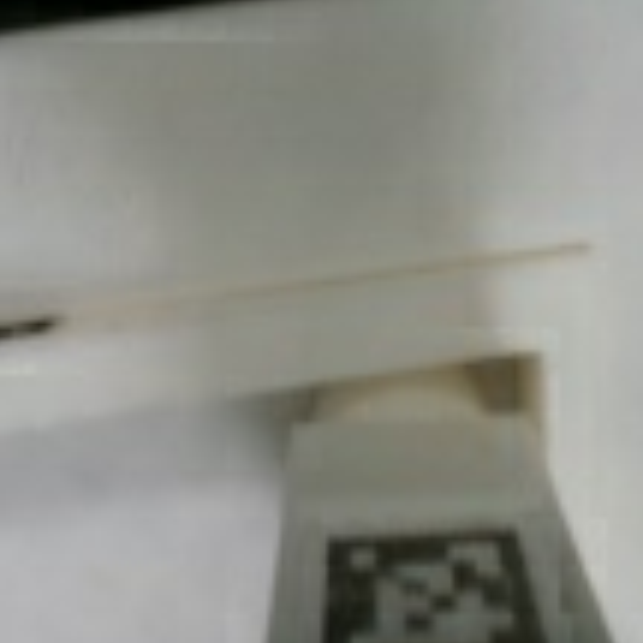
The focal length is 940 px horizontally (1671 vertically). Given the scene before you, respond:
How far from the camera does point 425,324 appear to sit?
121 mm

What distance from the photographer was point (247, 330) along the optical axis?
0.123 metres

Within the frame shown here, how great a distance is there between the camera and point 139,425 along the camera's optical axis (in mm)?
154

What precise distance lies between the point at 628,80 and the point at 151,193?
0.061 metres

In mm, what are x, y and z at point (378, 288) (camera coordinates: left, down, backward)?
(-7, -2, -121)

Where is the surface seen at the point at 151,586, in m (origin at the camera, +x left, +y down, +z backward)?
(0.028, 0.025, -0.157)

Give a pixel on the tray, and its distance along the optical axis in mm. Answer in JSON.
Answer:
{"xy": [62, 247], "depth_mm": 124}

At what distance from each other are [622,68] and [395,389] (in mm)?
37

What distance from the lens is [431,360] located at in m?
0.121

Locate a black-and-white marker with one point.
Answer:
[431,604]

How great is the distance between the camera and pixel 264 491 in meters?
0.153

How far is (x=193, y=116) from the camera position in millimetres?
120

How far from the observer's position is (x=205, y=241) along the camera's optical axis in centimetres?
12.2

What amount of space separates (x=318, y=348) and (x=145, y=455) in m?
0.043

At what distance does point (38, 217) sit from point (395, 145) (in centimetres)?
4.6

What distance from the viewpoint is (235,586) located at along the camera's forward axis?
15.5cm
